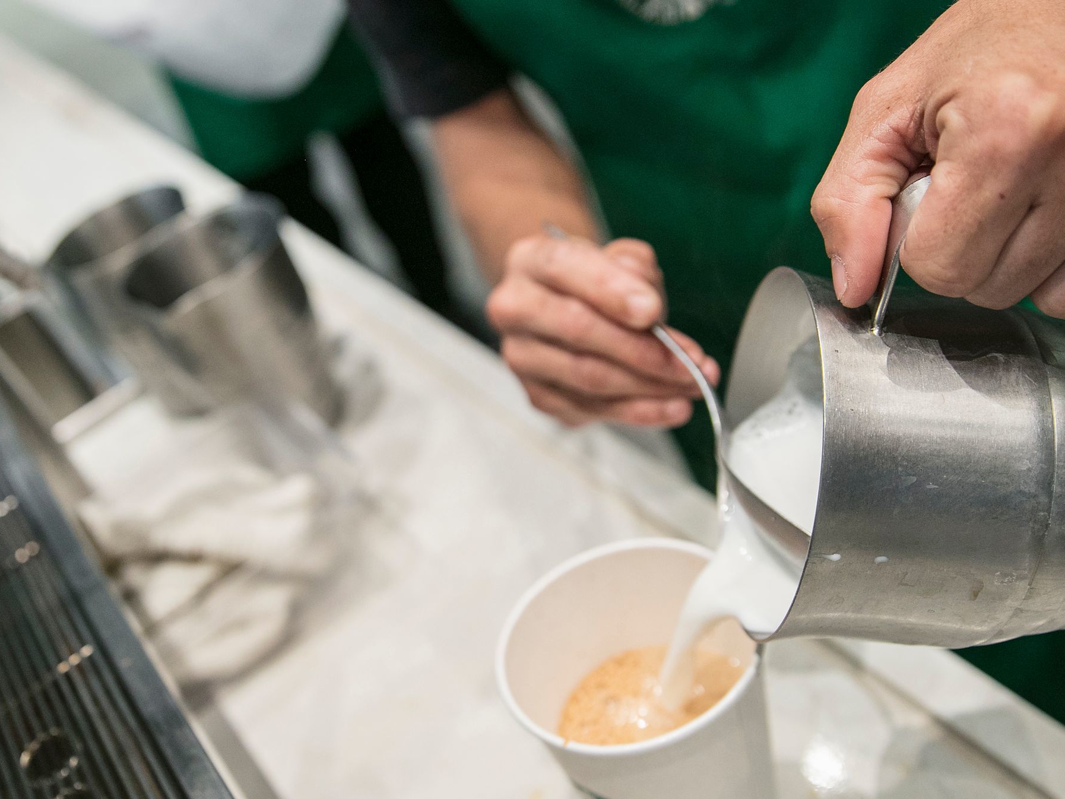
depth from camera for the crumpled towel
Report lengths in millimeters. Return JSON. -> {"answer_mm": 824}
